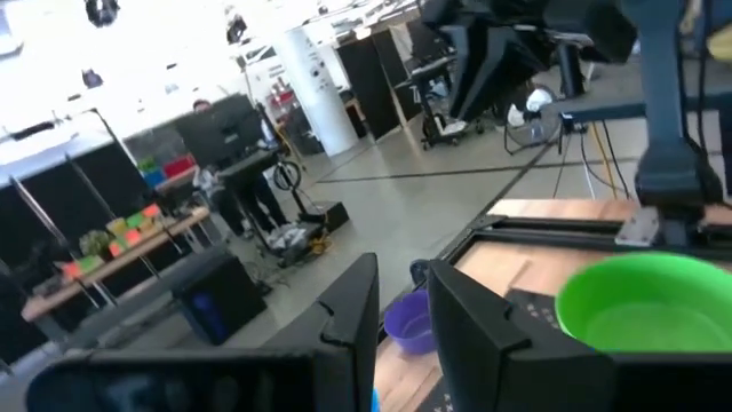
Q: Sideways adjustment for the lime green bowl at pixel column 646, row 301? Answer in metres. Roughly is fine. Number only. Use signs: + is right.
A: 0.22
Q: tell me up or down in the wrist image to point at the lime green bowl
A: down
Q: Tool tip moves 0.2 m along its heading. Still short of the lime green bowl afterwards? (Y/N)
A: N
